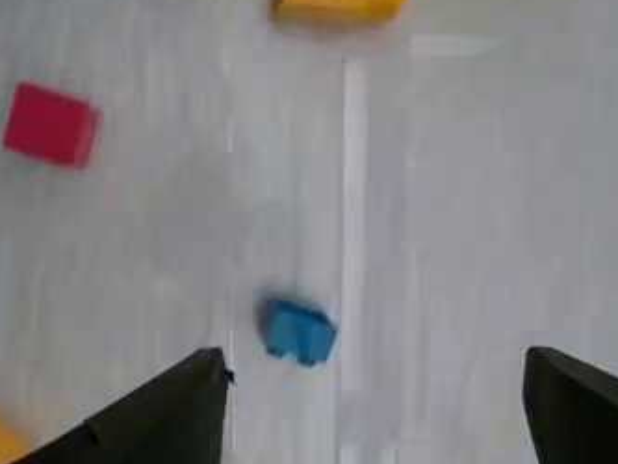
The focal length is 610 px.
[request] From the fingertips, how far forward (along the gripper axis) is the blue cube near (297,331)?
[reply] About 16.4 centimetres.
[request] Is the gripper pointing at the blue cube near (297,331) tightly enough, meaning within 4 centimetres?
[reply] No.
